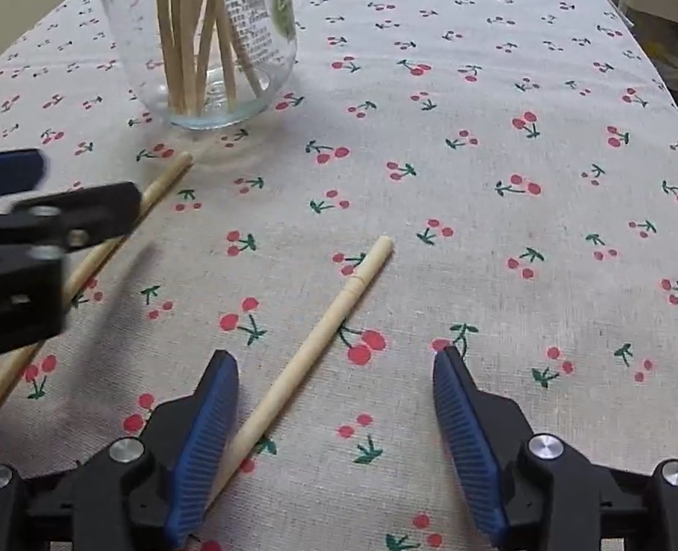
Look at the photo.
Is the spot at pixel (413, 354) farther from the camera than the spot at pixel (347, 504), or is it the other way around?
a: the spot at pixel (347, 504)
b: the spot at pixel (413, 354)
b
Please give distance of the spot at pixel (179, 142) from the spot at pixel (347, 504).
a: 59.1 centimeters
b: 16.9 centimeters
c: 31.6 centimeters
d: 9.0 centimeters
b
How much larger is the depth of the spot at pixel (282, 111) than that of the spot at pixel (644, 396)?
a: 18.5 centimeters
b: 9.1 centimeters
b
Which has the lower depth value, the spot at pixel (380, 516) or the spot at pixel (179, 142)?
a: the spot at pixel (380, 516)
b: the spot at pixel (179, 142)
a
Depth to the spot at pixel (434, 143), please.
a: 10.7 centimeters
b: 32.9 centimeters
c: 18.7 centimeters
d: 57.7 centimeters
c
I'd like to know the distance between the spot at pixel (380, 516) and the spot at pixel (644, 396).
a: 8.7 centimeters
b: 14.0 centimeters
a
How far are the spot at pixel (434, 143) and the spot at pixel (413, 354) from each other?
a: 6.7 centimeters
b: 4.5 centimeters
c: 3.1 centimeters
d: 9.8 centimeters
d
